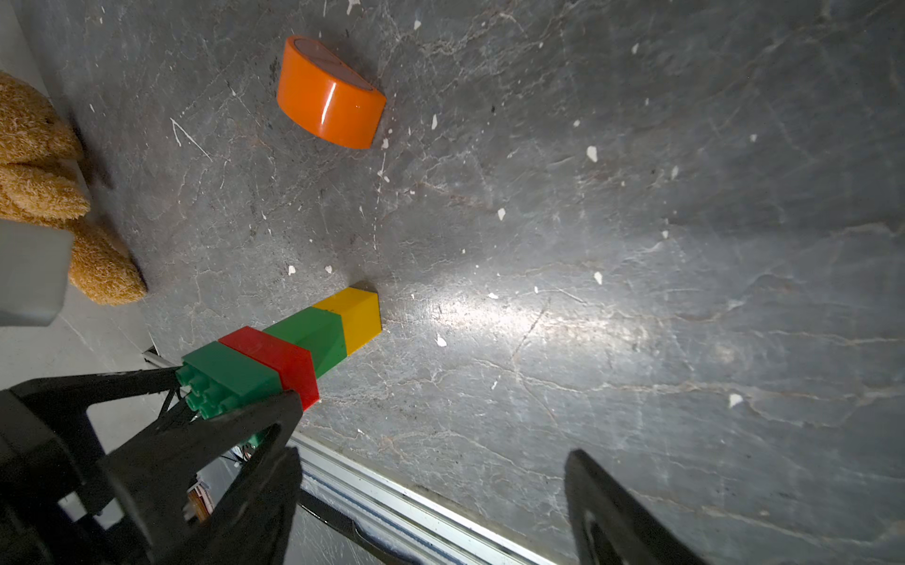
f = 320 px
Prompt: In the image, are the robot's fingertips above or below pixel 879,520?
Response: above

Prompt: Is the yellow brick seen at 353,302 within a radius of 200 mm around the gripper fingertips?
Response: yes

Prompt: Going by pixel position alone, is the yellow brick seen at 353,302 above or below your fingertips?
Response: above

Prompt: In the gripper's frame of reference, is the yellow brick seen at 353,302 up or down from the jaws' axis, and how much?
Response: down: 29 mm

